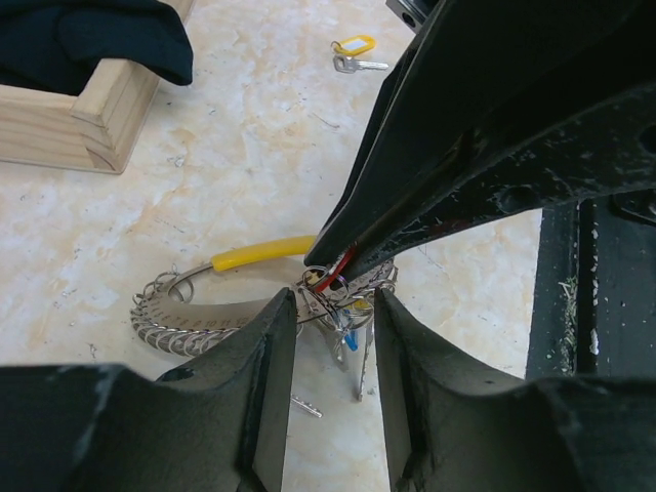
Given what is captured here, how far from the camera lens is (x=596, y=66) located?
0.062 metres

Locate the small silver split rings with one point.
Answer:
[326,280]

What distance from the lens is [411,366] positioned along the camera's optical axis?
0.082m

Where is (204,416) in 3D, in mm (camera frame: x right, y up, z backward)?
(-16, -21, -50)

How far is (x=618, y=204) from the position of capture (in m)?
0.321

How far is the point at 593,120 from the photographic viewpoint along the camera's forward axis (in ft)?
0.216

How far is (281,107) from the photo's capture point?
0.332 meters

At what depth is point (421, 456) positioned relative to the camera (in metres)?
0.070

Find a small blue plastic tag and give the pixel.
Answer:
(349,343)

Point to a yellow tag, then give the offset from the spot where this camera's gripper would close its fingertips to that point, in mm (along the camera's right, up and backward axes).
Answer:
(354, 46), offset (20, 215, -241)

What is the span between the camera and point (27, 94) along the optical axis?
0.736 ft

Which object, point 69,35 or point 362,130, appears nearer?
point 69,35

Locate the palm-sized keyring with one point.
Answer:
[261,253]

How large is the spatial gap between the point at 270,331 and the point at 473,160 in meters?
0.064

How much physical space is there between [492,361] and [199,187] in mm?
221

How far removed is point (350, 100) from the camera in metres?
0.350

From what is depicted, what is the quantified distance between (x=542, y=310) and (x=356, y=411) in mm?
162

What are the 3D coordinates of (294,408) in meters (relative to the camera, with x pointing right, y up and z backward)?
(-0.020, -0.085, -0.209)

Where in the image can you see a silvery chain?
[175,332]

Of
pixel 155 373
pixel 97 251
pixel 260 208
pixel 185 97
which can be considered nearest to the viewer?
pixel 155 373

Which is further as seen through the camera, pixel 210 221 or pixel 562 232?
pixel 562 232

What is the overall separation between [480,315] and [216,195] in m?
0.192
